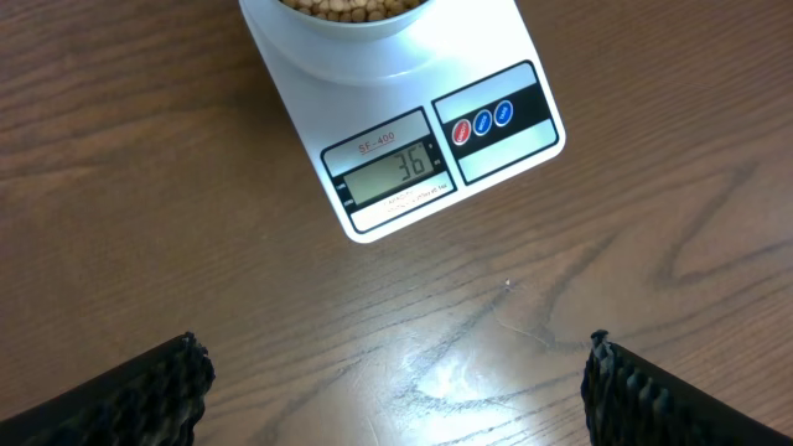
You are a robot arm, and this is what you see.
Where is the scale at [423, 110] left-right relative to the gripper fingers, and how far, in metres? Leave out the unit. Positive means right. 0.014
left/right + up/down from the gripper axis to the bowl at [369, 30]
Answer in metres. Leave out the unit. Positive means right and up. [-0.013, 0.071]
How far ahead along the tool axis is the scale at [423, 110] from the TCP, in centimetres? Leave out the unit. 17.3
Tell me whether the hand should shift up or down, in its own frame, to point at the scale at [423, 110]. up
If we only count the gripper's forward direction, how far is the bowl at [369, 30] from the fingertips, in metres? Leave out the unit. 0.132
